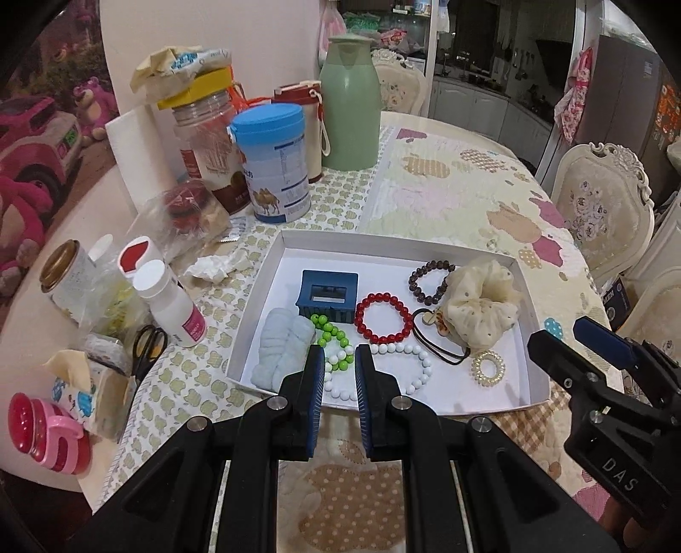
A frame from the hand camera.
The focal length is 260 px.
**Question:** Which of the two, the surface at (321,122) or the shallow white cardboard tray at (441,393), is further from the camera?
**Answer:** surface at (321,122)

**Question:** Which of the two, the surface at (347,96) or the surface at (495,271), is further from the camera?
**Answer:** surface at (347,96)

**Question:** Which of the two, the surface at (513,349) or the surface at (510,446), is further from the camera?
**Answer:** surface at (513,349)

